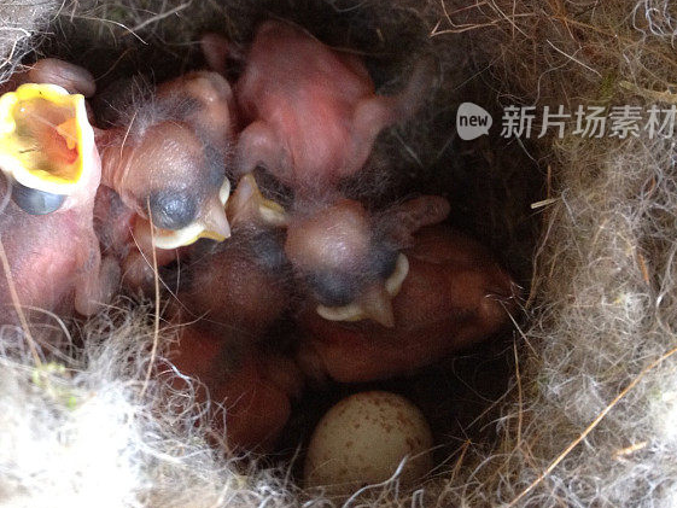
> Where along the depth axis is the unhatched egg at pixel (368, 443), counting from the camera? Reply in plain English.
12.4 cm.
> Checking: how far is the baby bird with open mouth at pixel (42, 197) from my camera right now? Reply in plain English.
The depth is 12.2 cm.
